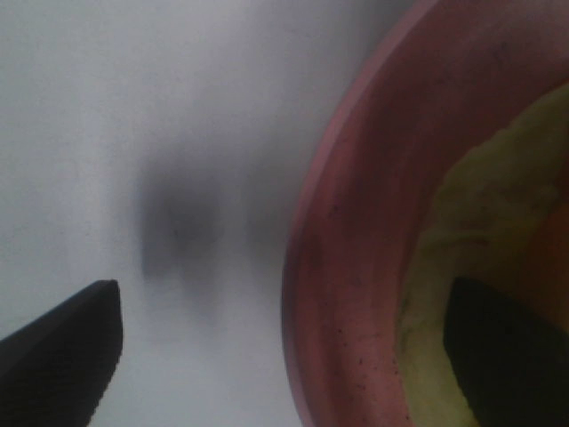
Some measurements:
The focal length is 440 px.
Prompt: Which side of the frame should the arm head for if it wants to avoid the sandwich at (480, 205): left or right?
Response: left

Prompt: In an image editor, if I drag the sandwich at (480, 205) horizontally until it overlaps the gripper, which direction, right or left, do I drag?
Response: left

